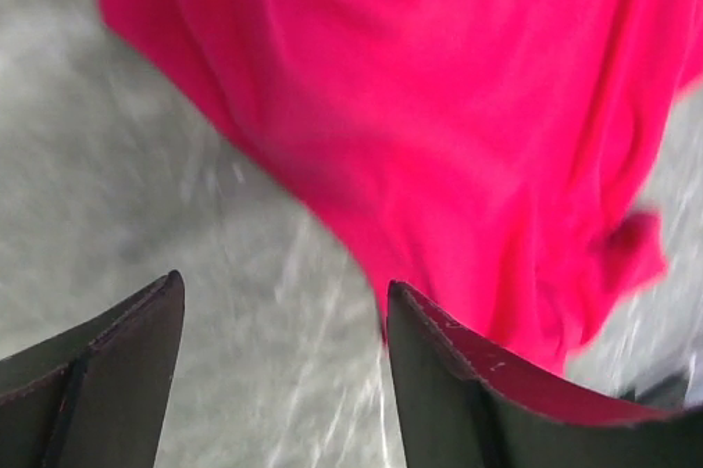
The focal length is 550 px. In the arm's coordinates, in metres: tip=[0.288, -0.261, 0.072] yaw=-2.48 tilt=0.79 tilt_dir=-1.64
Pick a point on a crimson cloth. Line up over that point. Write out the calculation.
Crimson cloth: at (453, 65)
Going straight down, the gripper lands at: (196, 228)
Offset right in the picture ≈ 0.110 m
Offset up in the picture ≈ 0.056 m
Picture right, in the arm's axes = (cos(yaw), sin(yaw)) = (cos(-2.48), sin(-2.48)) = (-0.789, -0.614)
Picture up, in the arm's axes = (-sin(yaw), cos(yaw)) = (0.614, -0.789)
Move = offset right × picture right + offset up × picture up = 0.110 × (-0.789, -0.614) + 0.056 × (0.614, -0.789) = (-0.052, -0.112) m
Goal = tip + move = (0.288, -0.261) + (-0.052, -0.112) = (0.236, -0.373) m
Distance to move = √((-0.052)² + (-0.112)²) = 0.123 m
Lined up already (within 0.02 m)? 0.123 ≥ 0.02, so no
